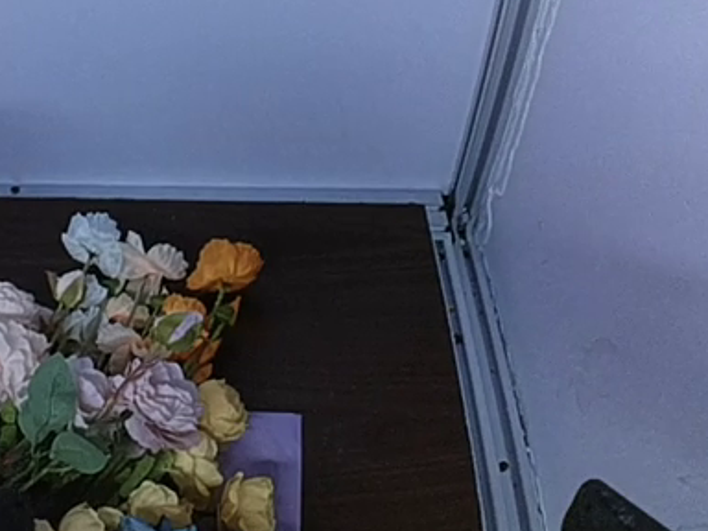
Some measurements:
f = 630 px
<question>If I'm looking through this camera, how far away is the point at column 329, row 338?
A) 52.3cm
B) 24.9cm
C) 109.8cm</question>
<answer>A</answer>
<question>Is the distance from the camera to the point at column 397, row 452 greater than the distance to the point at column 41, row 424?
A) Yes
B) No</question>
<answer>A</answer>
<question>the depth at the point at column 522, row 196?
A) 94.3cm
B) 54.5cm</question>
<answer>B</answer>
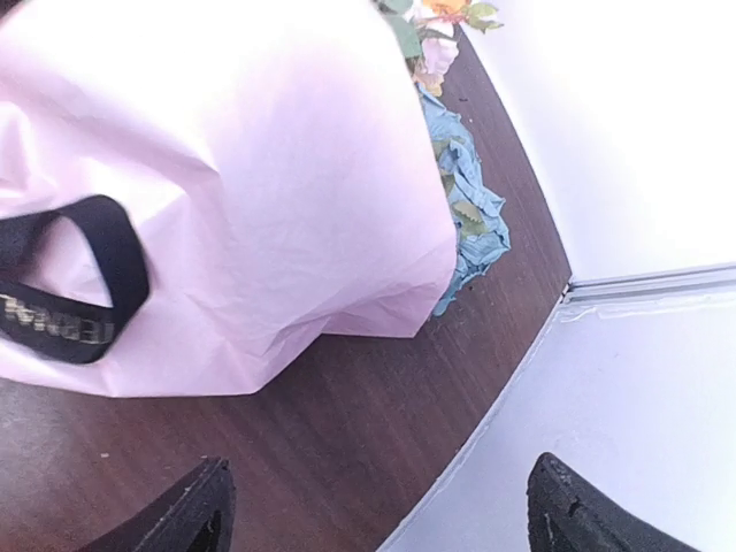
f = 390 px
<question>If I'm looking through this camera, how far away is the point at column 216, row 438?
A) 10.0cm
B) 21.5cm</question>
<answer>B</answer>
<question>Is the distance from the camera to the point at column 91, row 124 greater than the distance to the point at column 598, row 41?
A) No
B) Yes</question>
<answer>A</answer>
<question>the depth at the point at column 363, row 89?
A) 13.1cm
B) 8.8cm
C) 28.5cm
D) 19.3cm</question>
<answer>A</answer>
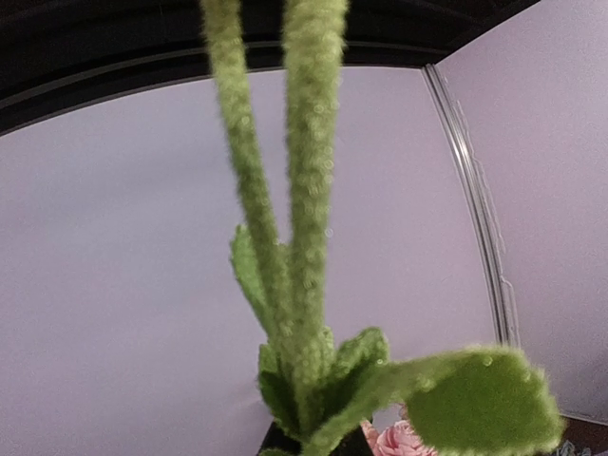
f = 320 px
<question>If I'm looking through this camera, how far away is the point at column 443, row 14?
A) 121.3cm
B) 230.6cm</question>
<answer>B</answer>
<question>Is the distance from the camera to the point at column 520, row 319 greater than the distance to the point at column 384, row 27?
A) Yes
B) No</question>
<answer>B</answer>
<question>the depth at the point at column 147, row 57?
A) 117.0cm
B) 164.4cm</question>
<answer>B</answer>
